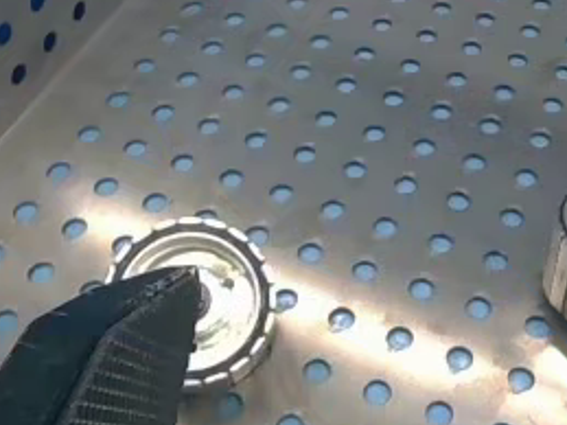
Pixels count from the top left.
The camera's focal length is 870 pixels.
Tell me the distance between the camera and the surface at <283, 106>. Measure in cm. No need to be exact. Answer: About 28 cm
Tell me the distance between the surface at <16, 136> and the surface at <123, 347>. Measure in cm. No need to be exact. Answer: About 20 cm
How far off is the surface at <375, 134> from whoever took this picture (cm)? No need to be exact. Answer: About 27 cm
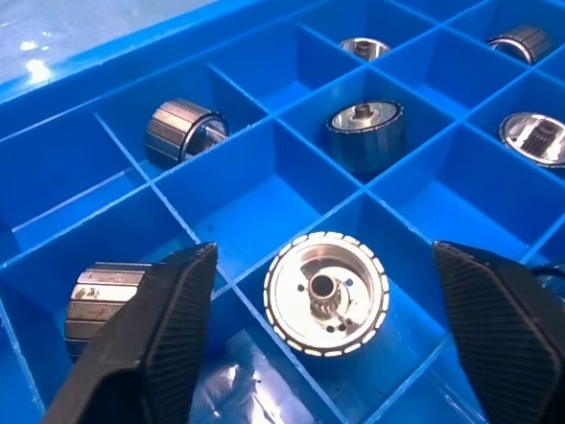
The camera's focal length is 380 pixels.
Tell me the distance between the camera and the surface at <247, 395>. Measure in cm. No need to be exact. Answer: About 13 cm
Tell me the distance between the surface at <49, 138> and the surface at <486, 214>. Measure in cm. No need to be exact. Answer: About 19 cm
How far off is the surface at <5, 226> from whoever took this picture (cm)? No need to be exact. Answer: About 16 cm
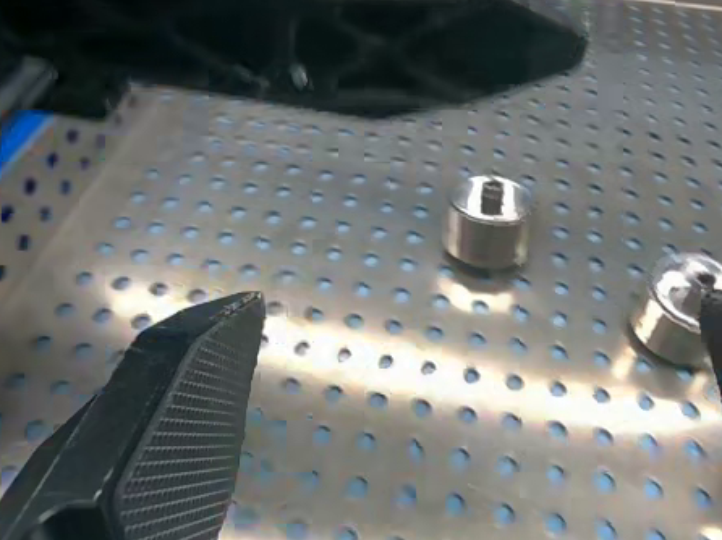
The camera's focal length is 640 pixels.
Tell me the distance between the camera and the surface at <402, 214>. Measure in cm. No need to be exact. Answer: About 28 cm
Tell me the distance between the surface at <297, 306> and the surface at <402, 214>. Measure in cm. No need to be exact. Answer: About 7 cm
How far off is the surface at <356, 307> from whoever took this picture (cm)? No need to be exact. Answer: About 25 cm
